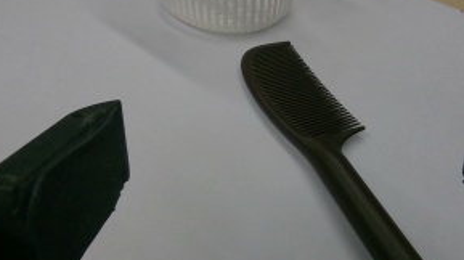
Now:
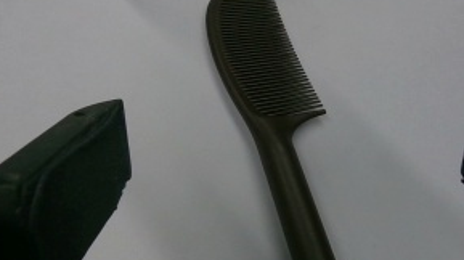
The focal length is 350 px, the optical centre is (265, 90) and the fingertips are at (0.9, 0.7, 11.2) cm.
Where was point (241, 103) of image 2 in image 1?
[289, 129]
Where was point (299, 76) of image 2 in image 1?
[333, 103]
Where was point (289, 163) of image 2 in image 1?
[346, 171]
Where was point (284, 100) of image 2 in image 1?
[326, 123]
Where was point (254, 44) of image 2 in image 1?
[288, 84]
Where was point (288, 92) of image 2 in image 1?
[327, 116]
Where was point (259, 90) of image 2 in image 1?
[302, 118]
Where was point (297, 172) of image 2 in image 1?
[355, 176]
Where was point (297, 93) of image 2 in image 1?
[336, 117]
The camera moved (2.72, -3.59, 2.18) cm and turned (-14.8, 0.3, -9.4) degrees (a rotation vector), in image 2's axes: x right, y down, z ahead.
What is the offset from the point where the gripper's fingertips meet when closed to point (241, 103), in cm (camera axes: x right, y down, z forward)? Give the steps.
Match in image 1: (289, 129)
Lens distortion: small
Corrected for the turn = (289, 129) rotated by (14.8, -0.3, 9.4) degrees = (288, 42)
Parallax in y = 42 - 103 = -61 px
Pixels from centre = 42 - 90 = -48 px
Depth = (focal length * move down - pixels from centre * move ahead) / parallax = (350 * (-3.59) - (-48) * 2.18) / (-61) = (-1256.5 - (-104.64)) / (-61) = -1151.86 / (-61) = 18.9 cm
Right of the camera = (x - centre x) * depth / focal length = (241 - 265) * 18.9 / 350 = -1.3 cm
Down from the camera = (y - centre y) * depth / focal length = (103 - 90) * 18.9 / 350 = 0.7 cm
From the fingertips = (right, down, depth) - fingertips = (-1.3, 0.7, 18.9) - (0.9, 0.7, 11.2) = (-2.2, 0.0, 7.7) cm
Would the fingertips close on that exact spot? no
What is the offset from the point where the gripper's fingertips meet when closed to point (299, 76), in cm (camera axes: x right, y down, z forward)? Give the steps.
Match in image 1: (333, 103)
Lens distortion: small
Corrected for the turn = (333, 103) rotated by (14.8, -0.3, 9.4) degrees = (337, 23)
Parallax in y = 23 - 76 = -53 px
Pixels from centre = 23 - 90 = -67 px
Depth = (focal length * move down - pixels from centre * move ahead) / parallax = (350 * (-3.59) - (-67) * 2.18) / (-53) = (-1256.5 - (-146.06)) / (-53) = -1110.44 / (-53) = 21.0 cm
Right of the camera = (x - centre x) * depth / focal length = (299 - 265) * 21.0 / 350 = 2.0 cm
Down from the camera = (y - centre y) * depth / focal length = (76 - 90) * 21.0 / 350 = -0.8 cm
From the fingertips = (right, down, depth) - fingertips = (2.0, -0.8, 21.0) - (0.9, 0.7, 11.2) = (1.1, -1.5, 9.8) cm
Would the fingertips close on that exact spot? no
